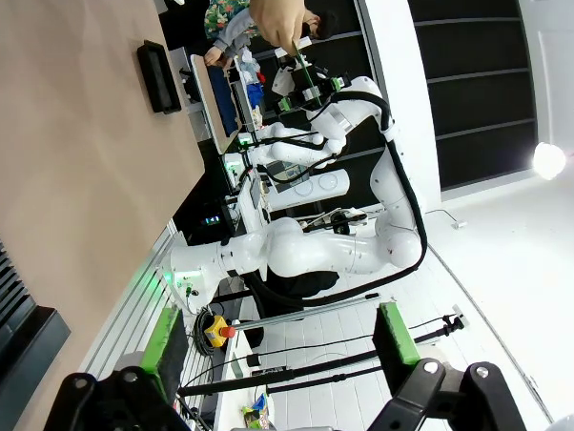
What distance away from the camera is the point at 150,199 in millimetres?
629

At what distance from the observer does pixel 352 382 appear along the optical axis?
106.43 inches

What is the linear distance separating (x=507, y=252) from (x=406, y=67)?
2.728 metres

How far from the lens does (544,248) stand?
326.4 centimetres

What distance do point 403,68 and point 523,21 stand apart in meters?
2.601

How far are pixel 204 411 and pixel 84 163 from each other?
769 mm

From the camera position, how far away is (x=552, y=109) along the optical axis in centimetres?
422.2

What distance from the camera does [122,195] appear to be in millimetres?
525

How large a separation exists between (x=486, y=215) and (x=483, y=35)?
275.3 centimetres

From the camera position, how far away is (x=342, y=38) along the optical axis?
4290mm

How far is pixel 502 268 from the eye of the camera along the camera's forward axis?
326.1 centimetres

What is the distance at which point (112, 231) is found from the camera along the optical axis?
0.473m

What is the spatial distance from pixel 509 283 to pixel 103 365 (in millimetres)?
3637

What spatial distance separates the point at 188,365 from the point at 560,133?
601.9 centimetres

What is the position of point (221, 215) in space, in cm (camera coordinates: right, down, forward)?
(-44.7, -0.3, 233.8)

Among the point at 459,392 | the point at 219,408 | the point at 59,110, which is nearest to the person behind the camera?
the point at 459,392

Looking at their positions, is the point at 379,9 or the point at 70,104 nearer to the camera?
the point at 70,104

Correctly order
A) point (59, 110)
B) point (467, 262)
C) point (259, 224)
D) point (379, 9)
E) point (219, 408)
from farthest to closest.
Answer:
point (379, 9), point (467, 262), point (259, 224), point (219, 408), point (59, 110)

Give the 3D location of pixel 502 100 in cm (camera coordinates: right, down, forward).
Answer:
(347.0, -184.0, 457.4)

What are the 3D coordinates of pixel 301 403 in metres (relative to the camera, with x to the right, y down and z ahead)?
(0.130, 1.597, 2.634)

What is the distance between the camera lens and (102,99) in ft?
1.673

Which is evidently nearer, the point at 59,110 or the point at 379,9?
the point at 59,110

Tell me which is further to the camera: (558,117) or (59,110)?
(558,117)
